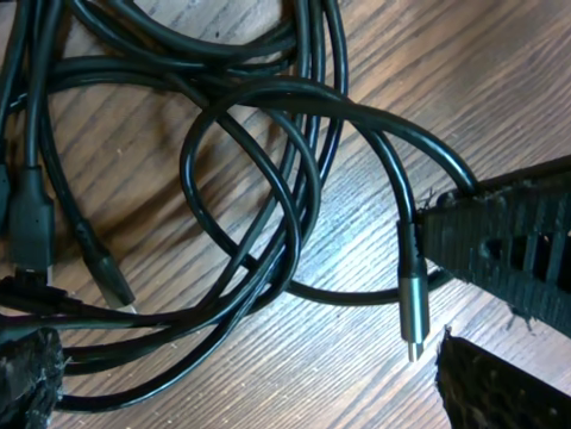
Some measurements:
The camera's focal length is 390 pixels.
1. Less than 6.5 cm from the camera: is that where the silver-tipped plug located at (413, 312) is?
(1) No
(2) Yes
(1) No
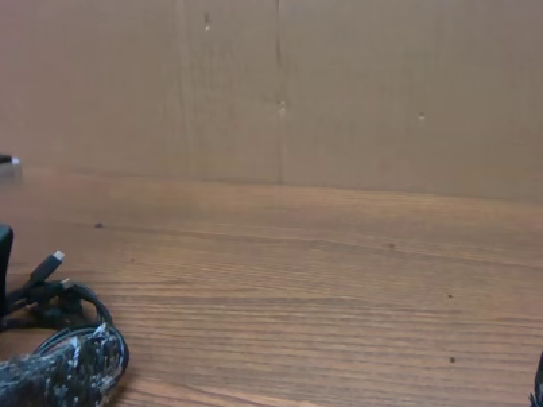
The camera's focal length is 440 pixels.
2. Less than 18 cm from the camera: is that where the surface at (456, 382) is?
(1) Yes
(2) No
(2) No
